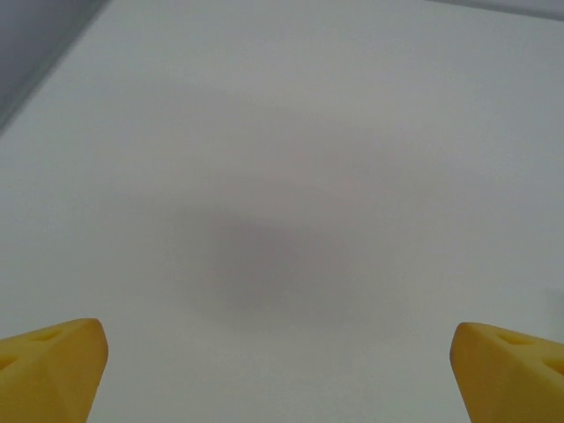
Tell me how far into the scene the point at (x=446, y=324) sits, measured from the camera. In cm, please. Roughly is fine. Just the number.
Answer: 23
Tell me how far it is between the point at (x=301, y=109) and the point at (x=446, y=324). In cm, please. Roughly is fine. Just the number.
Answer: 21
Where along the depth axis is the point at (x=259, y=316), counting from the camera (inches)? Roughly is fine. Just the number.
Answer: 9
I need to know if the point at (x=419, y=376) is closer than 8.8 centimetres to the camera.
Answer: nope
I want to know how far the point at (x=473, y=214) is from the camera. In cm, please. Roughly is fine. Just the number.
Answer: 27
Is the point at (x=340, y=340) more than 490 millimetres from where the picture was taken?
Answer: nope
